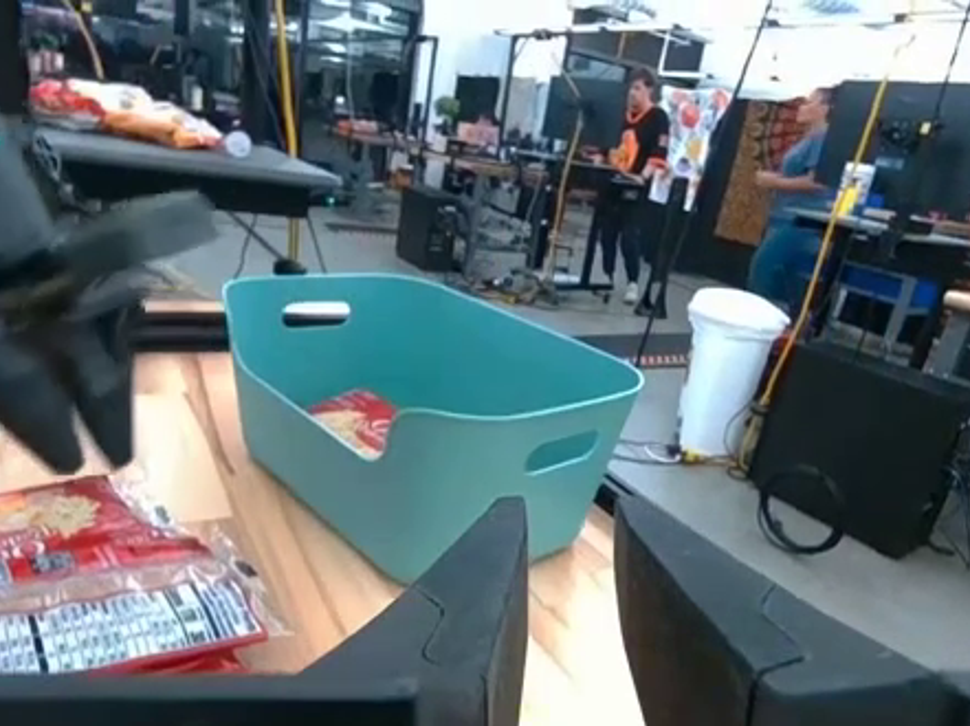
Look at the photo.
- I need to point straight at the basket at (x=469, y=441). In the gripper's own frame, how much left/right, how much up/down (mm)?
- left 31 millimetres / down 90 millimetres
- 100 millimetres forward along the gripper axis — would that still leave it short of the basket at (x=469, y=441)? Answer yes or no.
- yes
